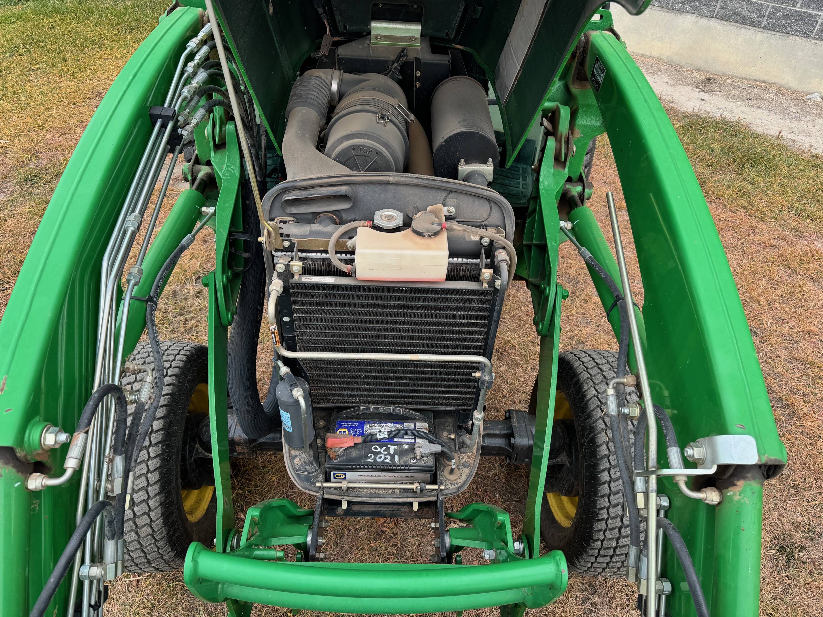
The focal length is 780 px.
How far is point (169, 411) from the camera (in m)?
1.638
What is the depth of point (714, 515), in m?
1.238
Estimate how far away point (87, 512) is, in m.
1.259
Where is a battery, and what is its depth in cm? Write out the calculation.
Pixel: (380, 450)
Opposite edges: (326, 457), (433, 456)
Apparent span = sqrt((433 - 326)**2 + (457 - 456)**2) = 107 px
Real span ~ 22.0 cm
Distance = focal length * real span / apparent span = 780 * 22.0 / 107 = 160.4 cm
